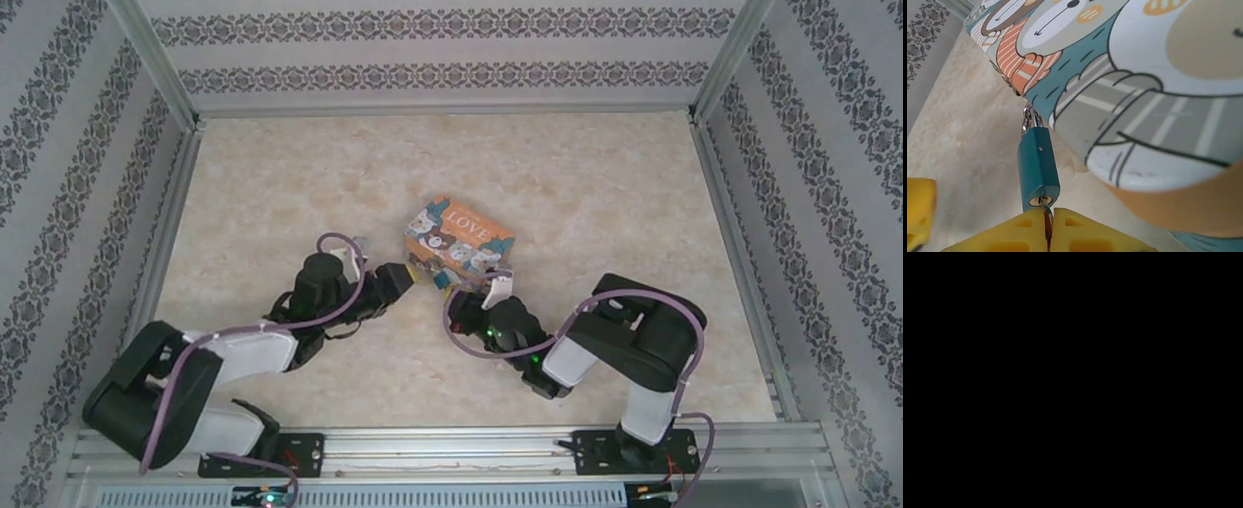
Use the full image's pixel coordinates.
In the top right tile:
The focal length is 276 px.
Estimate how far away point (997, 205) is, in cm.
22.0
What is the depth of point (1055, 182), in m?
0.09
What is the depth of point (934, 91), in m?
0.59
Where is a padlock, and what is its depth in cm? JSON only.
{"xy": [1038, 162], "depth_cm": 9.3}
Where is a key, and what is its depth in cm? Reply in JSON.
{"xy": [1047, 216], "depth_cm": 8.3}
